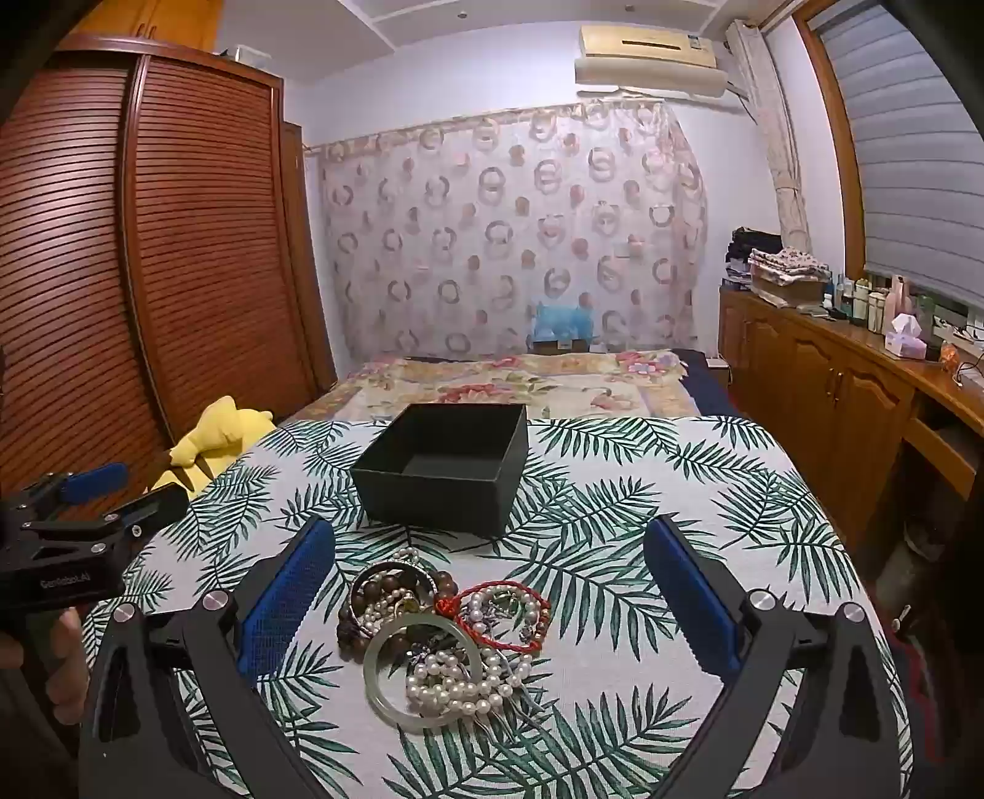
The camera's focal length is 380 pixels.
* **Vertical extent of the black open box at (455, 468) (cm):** 5.6
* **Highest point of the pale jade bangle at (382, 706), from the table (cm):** 3.0
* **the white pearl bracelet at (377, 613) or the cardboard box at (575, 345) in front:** white pearl bracelet
